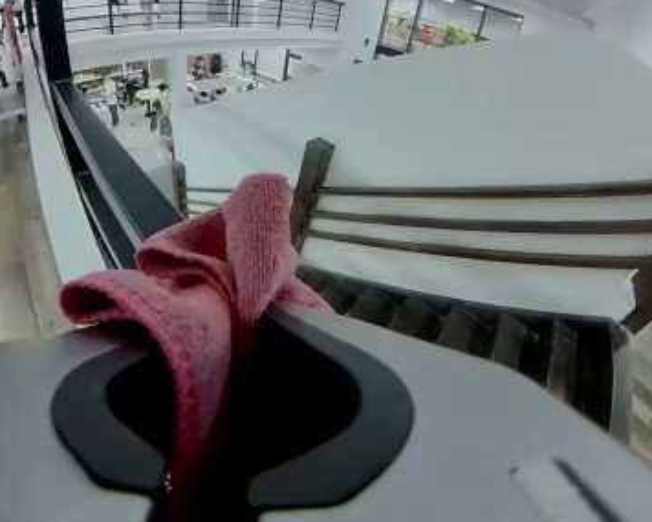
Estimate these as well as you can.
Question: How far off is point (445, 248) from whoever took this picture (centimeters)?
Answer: 151.1 cm

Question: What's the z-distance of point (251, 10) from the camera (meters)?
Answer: 3.682 m

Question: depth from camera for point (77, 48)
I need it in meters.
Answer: 1.822 m

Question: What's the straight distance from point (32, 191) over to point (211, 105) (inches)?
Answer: 73.3 in

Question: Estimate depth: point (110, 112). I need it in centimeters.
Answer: 460.3 cm

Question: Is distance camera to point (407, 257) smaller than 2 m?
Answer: Yes

